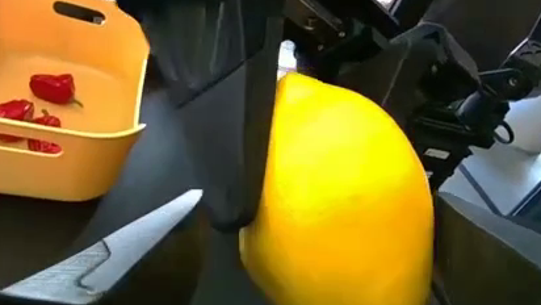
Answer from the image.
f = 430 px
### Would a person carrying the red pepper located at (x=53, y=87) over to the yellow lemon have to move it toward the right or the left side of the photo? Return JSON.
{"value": "right"}

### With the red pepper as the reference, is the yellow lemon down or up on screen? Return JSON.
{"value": "down"}

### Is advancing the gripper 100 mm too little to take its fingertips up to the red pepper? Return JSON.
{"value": true}

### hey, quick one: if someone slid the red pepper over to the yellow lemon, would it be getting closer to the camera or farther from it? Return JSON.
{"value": "closer"}

